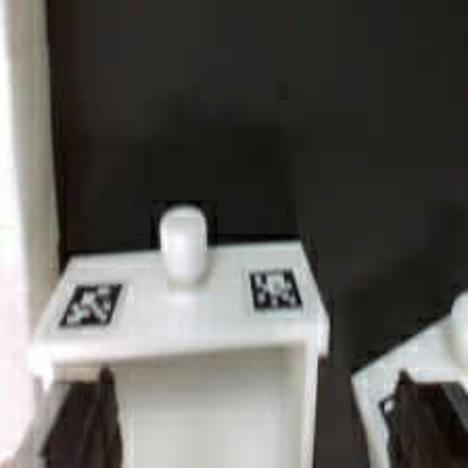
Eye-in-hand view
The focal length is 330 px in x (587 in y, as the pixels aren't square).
is the round knob over 0.3 inches wide
Reply YES or NO.
YES
What's the straight distance from the round knob at (184, 241) over to the tray at (189, 345) in inches? No need to be exact. Digits only.
1
